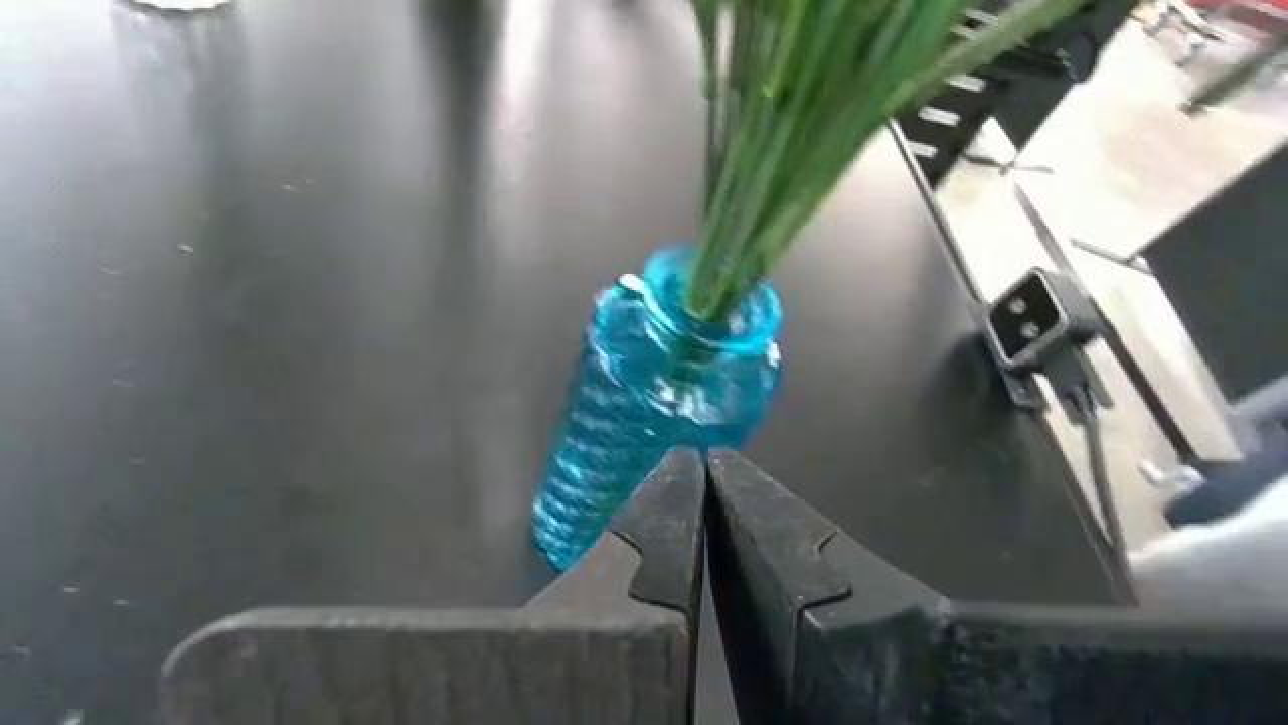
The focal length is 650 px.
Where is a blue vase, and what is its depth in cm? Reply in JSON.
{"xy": [677, 373], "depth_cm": 15.6}
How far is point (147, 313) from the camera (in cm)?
26.3
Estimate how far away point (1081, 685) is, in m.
0.04
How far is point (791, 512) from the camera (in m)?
0.08
